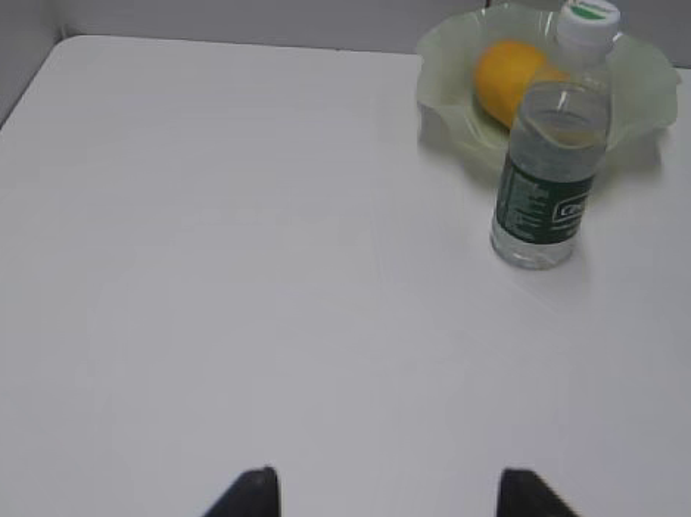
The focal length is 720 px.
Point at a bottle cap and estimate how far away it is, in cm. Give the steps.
Position in the image: (587, 22)
Edge pixels: (557, 23), (617, 29)
Apparent size = √((617 - 557)² + (29 - 23)²) = 60 px
Real size ≈ 3.1 cm
Depth = focal length · real size / apparent size = 720 · 3.1 / 60 = 37.2 cm
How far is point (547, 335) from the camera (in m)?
0.465
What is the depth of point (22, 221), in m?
0.517
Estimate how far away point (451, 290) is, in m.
0.488
